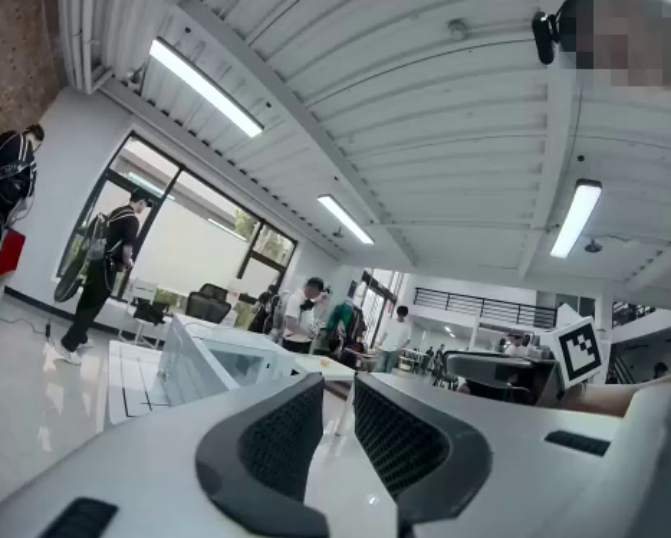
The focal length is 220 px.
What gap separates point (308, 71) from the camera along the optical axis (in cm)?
136.7

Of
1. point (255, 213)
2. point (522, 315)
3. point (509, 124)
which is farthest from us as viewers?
point (522, 315)

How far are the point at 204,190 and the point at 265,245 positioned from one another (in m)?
1.534

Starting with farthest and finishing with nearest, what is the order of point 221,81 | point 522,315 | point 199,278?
1. point 522,315
2. point 199,278
3. point 221,81

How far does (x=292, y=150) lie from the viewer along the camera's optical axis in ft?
7.860

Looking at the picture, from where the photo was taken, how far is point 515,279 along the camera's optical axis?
3.151m

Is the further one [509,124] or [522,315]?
[522,315]

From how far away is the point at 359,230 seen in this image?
312.4 centimetres

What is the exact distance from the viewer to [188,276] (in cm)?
318.2

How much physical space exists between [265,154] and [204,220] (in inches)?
62.17

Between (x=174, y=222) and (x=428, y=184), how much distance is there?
3624mm

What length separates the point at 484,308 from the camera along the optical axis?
17.558 ft

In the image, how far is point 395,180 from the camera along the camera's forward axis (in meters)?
2.360

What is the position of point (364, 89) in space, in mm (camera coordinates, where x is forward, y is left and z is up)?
(1420, -221, 1423)

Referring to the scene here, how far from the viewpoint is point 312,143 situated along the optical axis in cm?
192.8

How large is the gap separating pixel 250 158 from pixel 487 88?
289.0 centimetres

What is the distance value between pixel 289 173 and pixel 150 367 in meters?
2.819

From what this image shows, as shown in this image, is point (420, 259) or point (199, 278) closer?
point (199, 278)

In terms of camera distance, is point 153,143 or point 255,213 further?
point 255,213

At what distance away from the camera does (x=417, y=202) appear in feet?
8.519

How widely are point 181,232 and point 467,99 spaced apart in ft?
12.836

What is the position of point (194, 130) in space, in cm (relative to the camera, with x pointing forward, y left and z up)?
(241.8, 197.6, 192.9)

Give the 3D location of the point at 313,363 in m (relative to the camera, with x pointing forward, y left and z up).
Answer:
(2.170, 0.229, -0.990)
